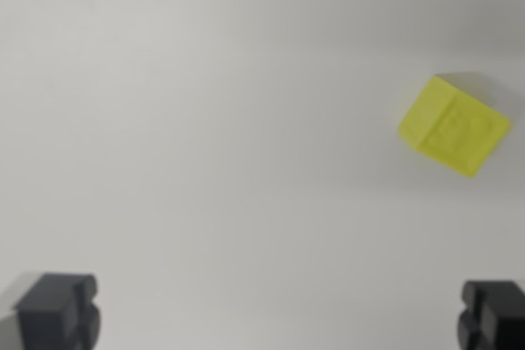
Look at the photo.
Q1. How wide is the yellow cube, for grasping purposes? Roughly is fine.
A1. 0.07 m

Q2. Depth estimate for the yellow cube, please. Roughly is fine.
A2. 0.35 m

